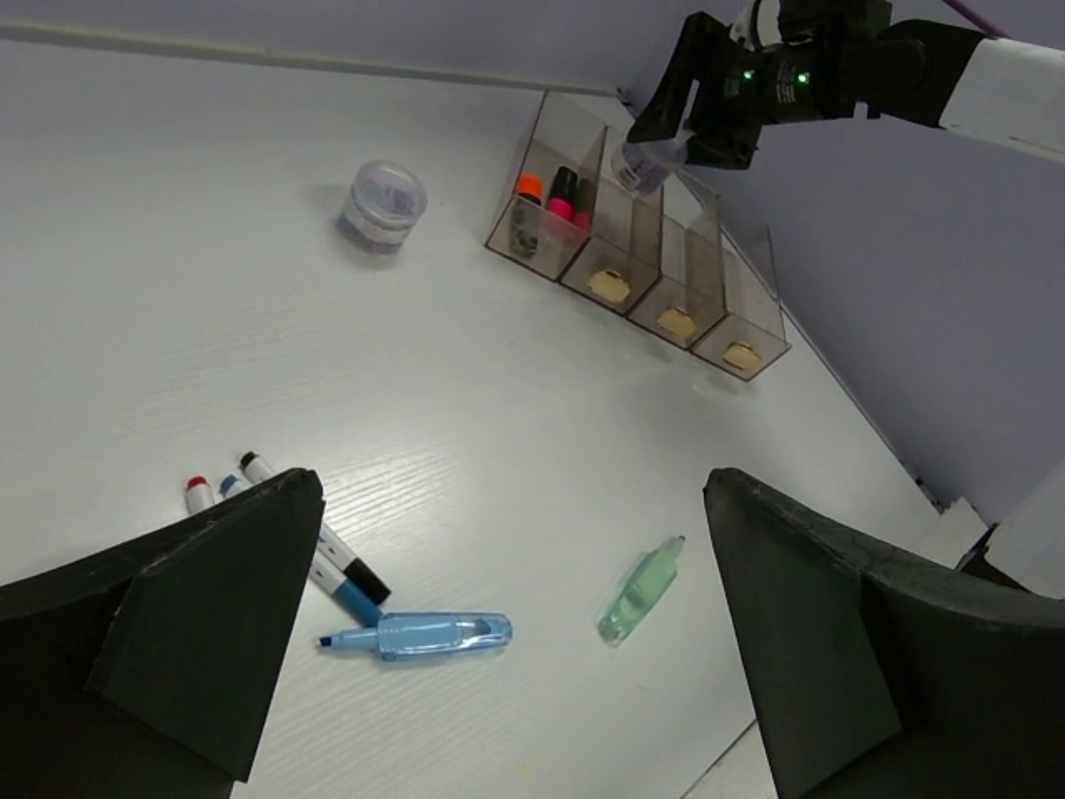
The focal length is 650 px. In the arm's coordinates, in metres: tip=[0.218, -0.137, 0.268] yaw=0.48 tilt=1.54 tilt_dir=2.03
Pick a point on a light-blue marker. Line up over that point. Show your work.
Light-blue marker: at (425, 635)
Where the gripper would land: (296, 713)
Error right in the image ≈ 0.063 m
Error up in the image ≈ 0.048 m
Image right, in the arm's axes = (cos(yaw), sin(yaw)) = (cos(0.48), sin(0.48)) = (0.887, 0.462)
Image up, in the arm's axes = (-sin(yaw), cos(yaw)) = (-0.462, 0.887)
Move = error right · image right + error up · image up = 0.063 · (0.887, 0.462) + 0.048 · (-0.462, 0.887) = (0.034, 0.072) m
New position = tip + move = (0.218, -0.137) + (0.034, 0.072) = (0.252, -0.065) m
Length of the move = √(0.034² + 0.072²) = 0.080 m
Already lined up (within 0.02 m)? 0.080 ≥ 0.02, so no
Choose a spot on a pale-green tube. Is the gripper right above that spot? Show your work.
Pale-green tube: at (641, 593)
Where the gripper would land: (296, 713)
Error right in the image ≈ 0.226 m
Error up in the image ≈ 0.102 m
Image right, in the arm's axes = (cos(yaw), sin(yaw)) = (cos(0.48), sin(0.48)) = (0.887, 0.462)
Image up, in the arm's axes = (-sin(yaw), cos(yaw)) = (-0.462, 0.887)
Move = error right · image right + error up · image up = 0.226 · (0.887, 0.462) + 0.102 · (-0.462, 0.887) = (0.153, 0.195) m
New position = tip + move = (0.218, -0.137) + (0.153, 0.195) = (0.371, 0.058) m
Length of the move = √(0.153² + 0.195²) = 0.248 m
Lined up (within 0.02 m)? 0.248 ≥ 0.02, so no
